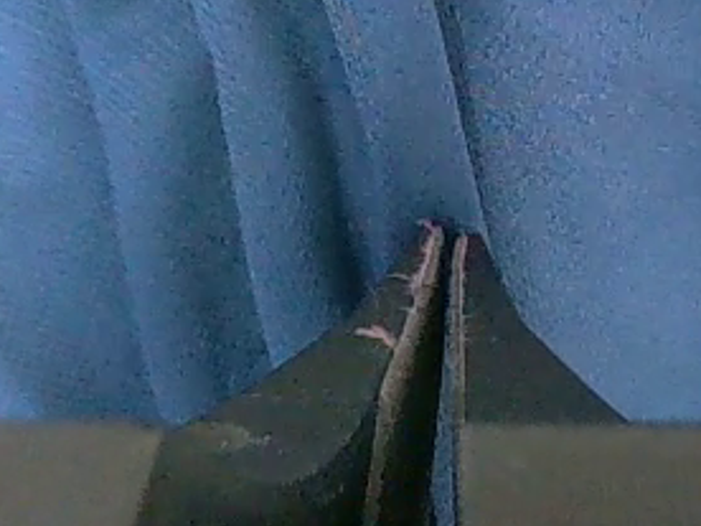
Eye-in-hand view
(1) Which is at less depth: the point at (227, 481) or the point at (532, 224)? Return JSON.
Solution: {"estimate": "point at (227, 481)"}
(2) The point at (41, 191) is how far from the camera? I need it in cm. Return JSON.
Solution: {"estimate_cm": 16.3}
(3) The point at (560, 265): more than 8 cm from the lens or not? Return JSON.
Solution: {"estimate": true}
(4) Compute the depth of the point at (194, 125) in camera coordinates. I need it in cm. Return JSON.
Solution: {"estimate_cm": 15.3}
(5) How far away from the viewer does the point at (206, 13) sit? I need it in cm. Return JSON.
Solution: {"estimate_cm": 13.9}
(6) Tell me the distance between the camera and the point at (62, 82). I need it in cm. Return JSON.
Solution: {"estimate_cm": 15.5}
